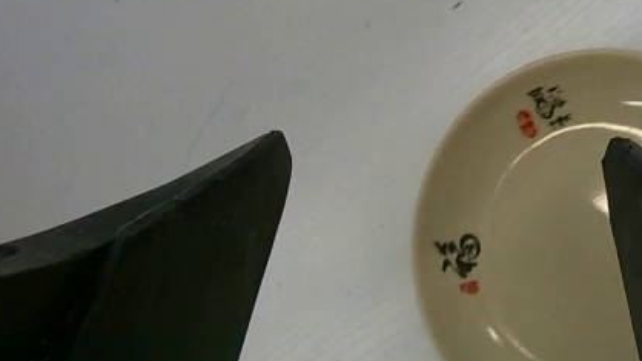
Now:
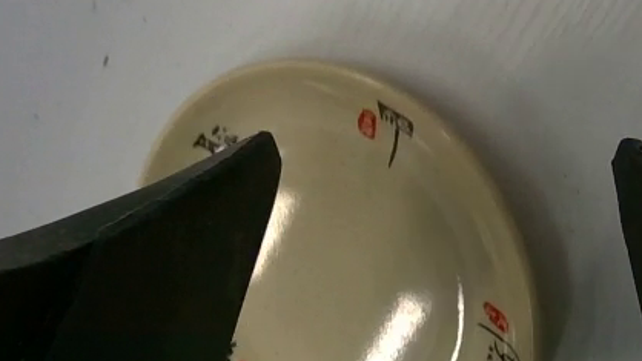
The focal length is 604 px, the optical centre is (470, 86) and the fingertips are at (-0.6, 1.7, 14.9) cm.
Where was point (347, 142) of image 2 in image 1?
out of view
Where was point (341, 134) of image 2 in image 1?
out of view
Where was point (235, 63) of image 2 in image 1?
[583, 45]
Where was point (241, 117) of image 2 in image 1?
[576, 88]
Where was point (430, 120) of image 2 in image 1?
out of view
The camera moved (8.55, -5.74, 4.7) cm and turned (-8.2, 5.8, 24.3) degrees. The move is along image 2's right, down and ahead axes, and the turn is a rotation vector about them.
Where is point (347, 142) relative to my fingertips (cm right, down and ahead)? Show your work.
In image 1: out of view, so can't triangulate
Estimated depth ≈ 18.7 cm
Right of the camera = (x - centre x) · depth / focal length = (347 - 470) · 18.7 / 604 = -3.8 cm
Down from the camera = (y - centre y) · depth / focal length = (142 - 86) · 18.7 / 604 = 1.7 cm
From the fingertips = (right, down, depth) - fingertips = (-3.8, 1.7, 18.7) - (-0.6, 1.7, 14.9) = (-3.2, 0.0, 3.8) cm
Between the fingers? no
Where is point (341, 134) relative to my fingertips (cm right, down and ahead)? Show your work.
In image 1: out of view, so can't triangulate
Estimated depth ≈ 18.8 cm
Right of the camera = (x - centre x) · depth / focal length = (341 - 470) · 18.8 / 604 = -4.0 cm
Down from the camera = (y - centre y) · depth / focal length = (134 - 86) · 18.8 / 604 = 1.5 cm
From the fingertips = (right, down, depth) - fingertips = (-4.0, 1.5, 18.8) - (-0.6, 1.7, 14.9) = (-3.4, -0.2, 3.9) cm
Between the fingers? no
